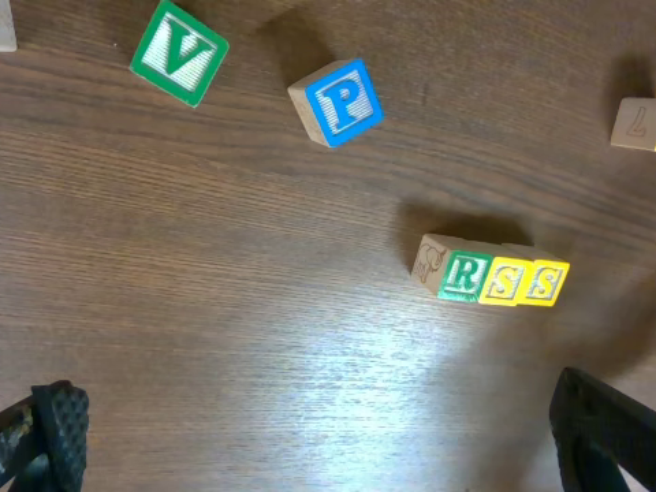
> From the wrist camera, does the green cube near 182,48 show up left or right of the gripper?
left
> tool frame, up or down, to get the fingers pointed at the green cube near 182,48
Up.
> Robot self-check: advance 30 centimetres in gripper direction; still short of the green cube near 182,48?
No.
